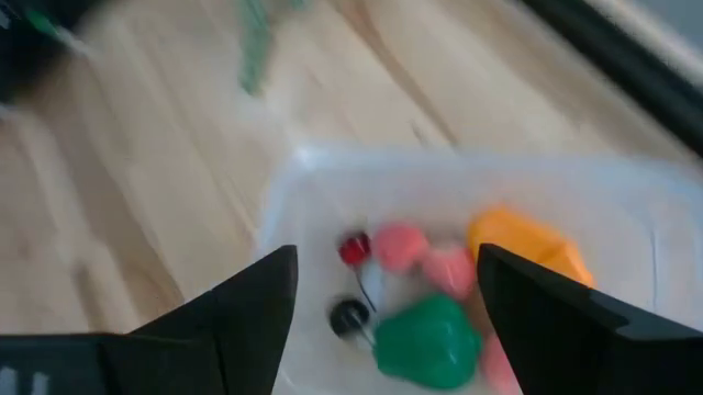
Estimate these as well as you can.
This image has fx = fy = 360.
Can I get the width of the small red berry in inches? 0.8
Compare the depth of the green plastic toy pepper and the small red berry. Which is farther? small red berry
